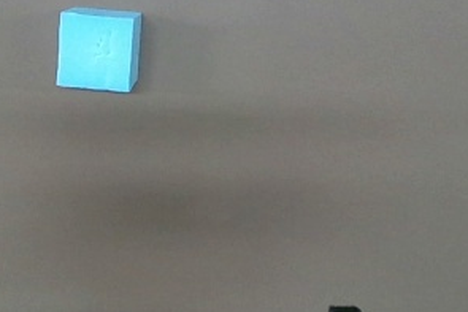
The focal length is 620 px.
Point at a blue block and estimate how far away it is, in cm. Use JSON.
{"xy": [99, 40], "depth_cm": 49.4}
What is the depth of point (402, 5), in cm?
53.5
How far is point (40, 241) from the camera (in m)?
0.59
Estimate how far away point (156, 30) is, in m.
0.55
